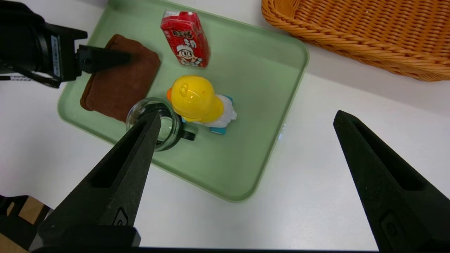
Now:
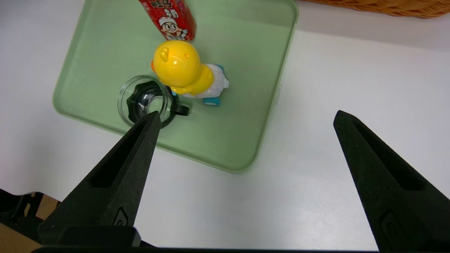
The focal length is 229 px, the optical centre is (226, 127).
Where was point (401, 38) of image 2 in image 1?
[399, 95]
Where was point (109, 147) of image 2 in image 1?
hidden
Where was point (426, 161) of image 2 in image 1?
hidden
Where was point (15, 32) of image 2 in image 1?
hidden
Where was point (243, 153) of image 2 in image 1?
[242, 183]
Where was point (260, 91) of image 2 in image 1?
[265, 126]
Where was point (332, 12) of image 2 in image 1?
[339, 61]
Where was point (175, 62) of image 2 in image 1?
[191, 97]
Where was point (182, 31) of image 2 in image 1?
[197, 58]
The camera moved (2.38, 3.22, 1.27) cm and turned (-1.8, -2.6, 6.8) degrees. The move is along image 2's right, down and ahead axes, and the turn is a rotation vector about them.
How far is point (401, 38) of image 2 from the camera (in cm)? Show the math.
In image 1: (399, 95)
Lens distortion: small
Corrected for the turn = (399, 95) rotated by (1.8, 2.6, -6.8) degrees = (411, 65)
Parallax in y = 65 − 38 = 27 px
Pixels from centre = 65 − 127 = -62 px
Depth = (focal length × move down − pixels from centre × move ahead) / parallax = (229 × 3.22 − (-62) × 1.27) / 27 = (737.38 − (-78.74)) / 27 = 816.12 / 27 = 30.2 cm
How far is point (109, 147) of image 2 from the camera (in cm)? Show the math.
In image 1: hidden, so can't triangulate
Depth by eye ≈ 37.9 cm
